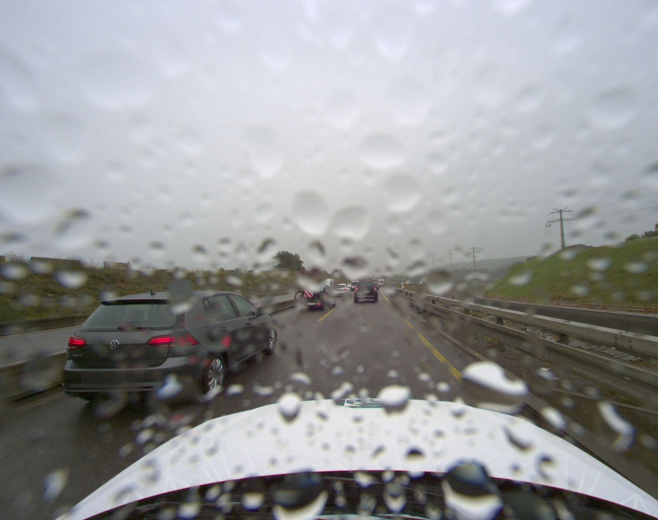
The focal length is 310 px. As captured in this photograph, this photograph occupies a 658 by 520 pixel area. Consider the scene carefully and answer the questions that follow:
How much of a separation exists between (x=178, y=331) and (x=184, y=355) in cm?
27

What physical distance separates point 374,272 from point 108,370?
19798 mm

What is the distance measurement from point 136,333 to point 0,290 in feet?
69.6

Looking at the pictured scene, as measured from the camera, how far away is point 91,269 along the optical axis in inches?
1088

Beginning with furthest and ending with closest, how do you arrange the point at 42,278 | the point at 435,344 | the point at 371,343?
the point at 42,278 → the point at 371,343 → the point at 435,344

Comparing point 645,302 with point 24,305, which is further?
point 24,305

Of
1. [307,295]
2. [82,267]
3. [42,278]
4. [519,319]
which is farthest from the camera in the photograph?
[82,267]

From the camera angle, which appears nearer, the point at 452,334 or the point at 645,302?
the point at 645,302

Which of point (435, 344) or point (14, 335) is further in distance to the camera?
point (14, 335)

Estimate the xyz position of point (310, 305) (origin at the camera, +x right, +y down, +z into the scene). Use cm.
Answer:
(-90, 237, 1662)

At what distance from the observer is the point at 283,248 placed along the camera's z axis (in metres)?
16.7

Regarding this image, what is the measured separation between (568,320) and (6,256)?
29110mm

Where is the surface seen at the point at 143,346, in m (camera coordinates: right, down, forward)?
(-1.92, 0.90, 3.42)

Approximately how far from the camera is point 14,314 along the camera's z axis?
14.8m

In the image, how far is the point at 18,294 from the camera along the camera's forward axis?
1851 cm

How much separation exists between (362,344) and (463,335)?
8.81 ft

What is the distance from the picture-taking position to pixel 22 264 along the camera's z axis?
21003mm

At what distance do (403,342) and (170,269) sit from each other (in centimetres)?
3776

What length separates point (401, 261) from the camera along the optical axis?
19.9m

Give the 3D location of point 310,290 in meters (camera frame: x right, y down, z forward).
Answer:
(-0.92, 1.60, 16.70)

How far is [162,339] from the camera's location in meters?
3.54

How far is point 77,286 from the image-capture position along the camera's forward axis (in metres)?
23.0

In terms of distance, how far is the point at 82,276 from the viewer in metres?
24.2
